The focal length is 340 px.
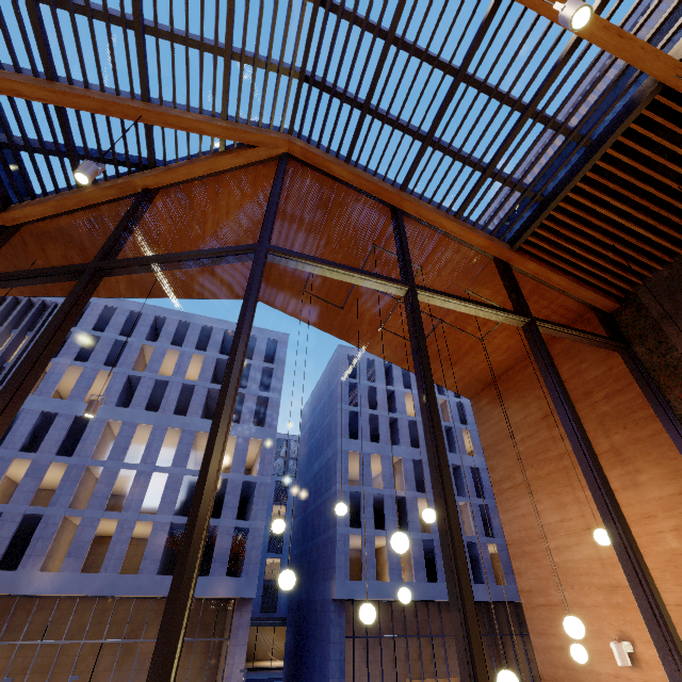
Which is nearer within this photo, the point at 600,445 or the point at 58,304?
the point at 600,445

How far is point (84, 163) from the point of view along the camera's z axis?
145 inches

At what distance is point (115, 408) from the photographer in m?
24.8

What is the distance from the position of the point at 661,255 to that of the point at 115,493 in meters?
35.6

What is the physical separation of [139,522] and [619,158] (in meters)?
28.2

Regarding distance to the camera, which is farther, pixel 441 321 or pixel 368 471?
pixel 368 471

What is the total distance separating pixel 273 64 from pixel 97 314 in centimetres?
3075

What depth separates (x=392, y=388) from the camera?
34.3 meters

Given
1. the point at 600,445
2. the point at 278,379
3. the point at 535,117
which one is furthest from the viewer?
the point at 278,379

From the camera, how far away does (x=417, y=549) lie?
25922mm

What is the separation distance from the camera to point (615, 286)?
19.6 feet

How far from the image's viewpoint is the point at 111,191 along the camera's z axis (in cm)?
543

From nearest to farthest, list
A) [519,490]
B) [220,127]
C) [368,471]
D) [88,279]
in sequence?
[88,279] → [220,127] → [519,490] → [368,471]

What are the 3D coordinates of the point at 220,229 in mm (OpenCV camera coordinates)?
(-2433, -2240, 6859)

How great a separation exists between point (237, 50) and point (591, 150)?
5.07m

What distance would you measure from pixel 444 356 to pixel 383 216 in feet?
12.5

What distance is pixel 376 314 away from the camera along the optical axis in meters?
8.02

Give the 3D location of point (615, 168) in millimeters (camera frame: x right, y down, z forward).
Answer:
(3775, -2368, 4691)

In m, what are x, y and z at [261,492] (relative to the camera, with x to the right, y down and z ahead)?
(-5.75, 11.00, 24.70)

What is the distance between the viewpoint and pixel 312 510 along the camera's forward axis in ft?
105

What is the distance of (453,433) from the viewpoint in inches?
1321

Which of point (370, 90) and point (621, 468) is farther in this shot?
point (621, 468)

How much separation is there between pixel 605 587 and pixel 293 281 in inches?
309
